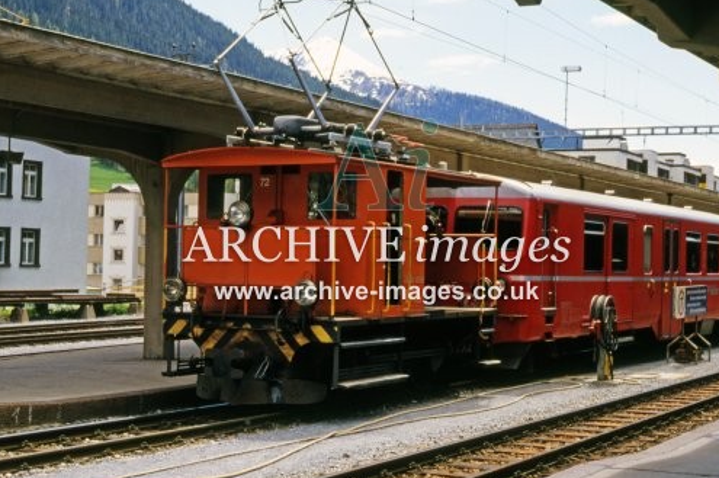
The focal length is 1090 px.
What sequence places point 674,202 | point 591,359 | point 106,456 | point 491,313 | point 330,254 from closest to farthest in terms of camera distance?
point 106,456 < point 330,254 < point 491,313 < point 591,359 < point 674,202

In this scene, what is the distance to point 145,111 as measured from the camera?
53.1 ft

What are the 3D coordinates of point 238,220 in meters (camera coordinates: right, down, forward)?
(-1.51, -0.24, 13.68)

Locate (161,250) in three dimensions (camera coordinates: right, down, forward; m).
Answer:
(-3.40, 0.20, 18.88)

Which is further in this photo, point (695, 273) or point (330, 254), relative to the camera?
point (695, 273)

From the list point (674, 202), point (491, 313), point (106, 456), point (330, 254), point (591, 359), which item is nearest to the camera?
point (106, 456)

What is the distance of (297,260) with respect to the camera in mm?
13105

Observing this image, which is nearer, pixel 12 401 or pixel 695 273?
pixel 12 401

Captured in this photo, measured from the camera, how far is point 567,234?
56.6 feet

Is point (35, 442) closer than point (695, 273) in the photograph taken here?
Yes

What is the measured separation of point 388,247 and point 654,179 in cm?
1997

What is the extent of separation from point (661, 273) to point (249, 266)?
10087 mm

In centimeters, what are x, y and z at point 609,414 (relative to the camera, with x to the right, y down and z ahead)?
(315, 222, 1379)

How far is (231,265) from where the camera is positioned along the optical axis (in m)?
13.7

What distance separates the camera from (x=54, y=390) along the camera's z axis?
553 inches

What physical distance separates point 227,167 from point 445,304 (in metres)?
4.06

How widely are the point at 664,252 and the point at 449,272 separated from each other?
6.38m

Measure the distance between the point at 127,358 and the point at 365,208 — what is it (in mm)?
7227

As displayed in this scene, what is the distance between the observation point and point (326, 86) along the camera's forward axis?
15555 millimetres

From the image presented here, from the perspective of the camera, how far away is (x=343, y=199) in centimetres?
1329

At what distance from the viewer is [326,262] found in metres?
13.1

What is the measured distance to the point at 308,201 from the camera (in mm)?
13371

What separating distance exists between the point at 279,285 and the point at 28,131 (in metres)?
5.36
